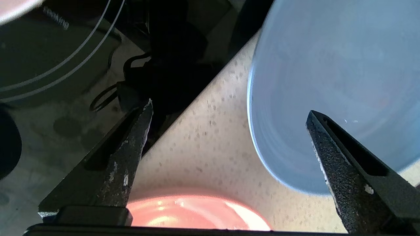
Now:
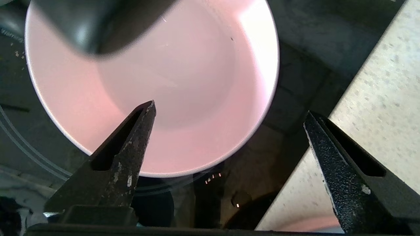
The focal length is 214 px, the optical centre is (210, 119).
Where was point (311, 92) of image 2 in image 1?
[208, 30]
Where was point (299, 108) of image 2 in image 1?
[187, 46]
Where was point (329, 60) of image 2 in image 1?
out of view
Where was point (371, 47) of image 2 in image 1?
out of view
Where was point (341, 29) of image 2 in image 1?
out of view
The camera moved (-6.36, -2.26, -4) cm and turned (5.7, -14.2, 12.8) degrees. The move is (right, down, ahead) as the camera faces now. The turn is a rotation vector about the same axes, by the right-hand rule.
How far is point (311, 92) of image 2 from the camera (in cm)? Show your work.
Same point in image 1: (208, 30)
Lens distortion: small
Corrected for the turn = (208, 30) rotated by (-5.7, 14.2, -12.8) degrees = (243, 49)
Disparity in x = 243 − 311 = -68 px
Pixels from centre = 243 − 210 = 33 px
Depth = (focal length × move right − pixels from centre × move ahead) ÷ disparity = (214 × (-6.36) − 33 × (-4)) ÷ (-68) = (-1361.04 − (-132)) ÷ (-68) = -1229.04 ÷ (-68) = 18.1 cm
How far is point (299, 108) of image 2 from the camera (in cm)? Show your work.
Same point in image 1: (187, 46)
Lens distortion: small
Corrected for the turn = (187, 46) rotated by (-5.7, 14.2, -12.8) degrees = (227, 70)
Disparity in x = 227 − 299 = -72 px
Pixels from centre = 227 − 210 = 17 px
Depth = (focal length × move right − pixels from centre × move ahead) ÷ disparity = (214 × (-6.36) − 17 × (-4)) ÷ (-72) = (-1361.04 − (-68)) ÷ (-72) = -1293.04 ÷ (-72) = 18.0 cm
